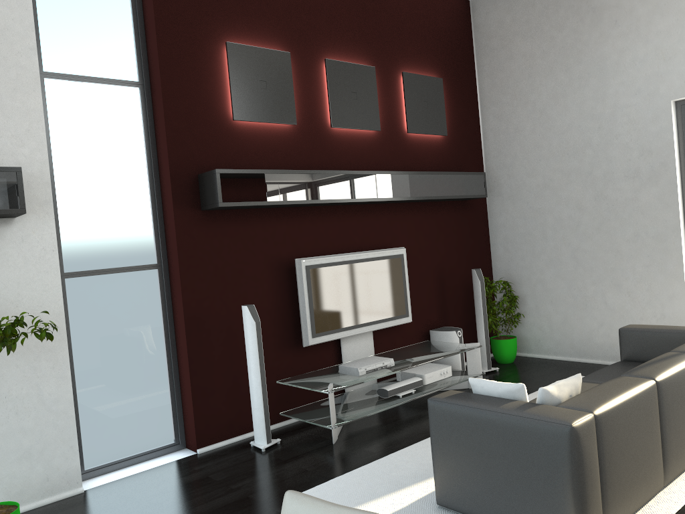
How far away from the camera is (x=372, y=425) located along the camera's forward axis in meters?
5.14

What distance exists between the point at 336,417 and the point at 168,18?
3578 millimetres

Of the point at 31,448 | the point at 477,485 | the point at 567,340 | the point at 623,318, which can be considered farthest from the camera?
the point at 567,340

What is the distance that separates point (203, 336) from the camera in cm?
493

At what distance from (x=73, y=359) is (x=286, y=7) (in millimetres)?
3655

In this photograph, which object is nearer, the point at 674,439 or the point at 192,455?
the point at 674,439

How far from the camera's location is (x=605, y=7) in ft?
20.5

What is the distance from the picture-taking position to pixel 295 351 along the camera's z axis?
218 inches

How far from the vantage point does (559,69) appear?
6.68m

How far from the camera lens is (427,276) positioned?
266 inches

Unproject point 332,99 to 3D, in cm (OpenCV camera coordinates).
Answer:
(-10, -156, 588)

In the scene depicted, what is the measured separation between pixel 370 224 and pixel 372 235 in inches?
4.9

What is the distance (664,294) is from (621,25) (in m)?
2.80

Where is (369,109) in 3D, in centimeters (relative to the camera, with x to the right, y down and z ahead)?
(28, -154, 620)

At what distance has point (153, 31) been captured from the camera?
479 cm

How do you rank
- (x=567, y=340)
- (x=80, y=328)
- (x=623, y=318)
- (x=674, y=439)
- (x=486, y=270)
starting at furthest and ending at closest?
(x=486, y=270) > (x=567, y=340) > (x=623, y=318) > (x=80, y=328) > (x=674, y=439)

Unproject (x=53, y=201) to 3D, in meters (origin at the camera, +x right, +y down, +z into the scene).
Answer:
(-2.15, -0.41, 4.41)

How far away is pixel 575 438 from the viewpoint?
110 inches

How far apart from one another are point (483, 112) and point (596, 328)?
2.96 m

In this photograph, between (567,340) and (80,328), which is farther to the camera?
(567,340)

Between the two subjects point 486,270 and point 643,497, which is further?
point 486,270

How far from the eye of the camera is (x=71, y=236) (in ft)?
14.7

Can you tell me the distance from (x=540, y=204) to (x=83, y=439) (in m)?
5.36
